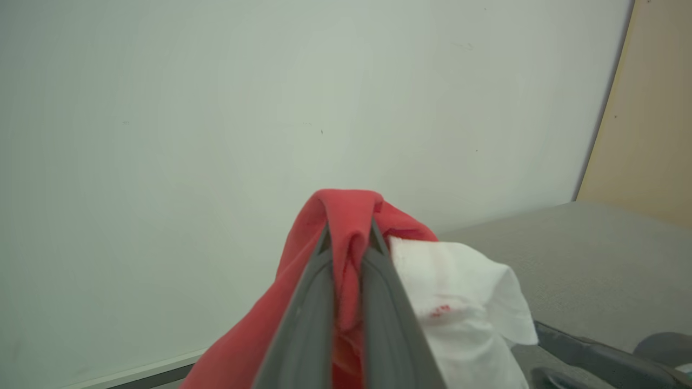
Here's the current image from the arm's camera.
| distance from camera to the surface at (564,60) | 87.9 centimetres. |
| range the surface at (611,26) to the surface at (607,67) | 17.1 centimetres. |
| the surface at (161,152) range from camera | 45.4 centimetres. |
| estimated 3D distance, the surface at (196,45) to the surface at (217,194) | 26.7 centimetres. |
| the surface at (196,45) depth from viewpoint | 42.9 centimetres. |
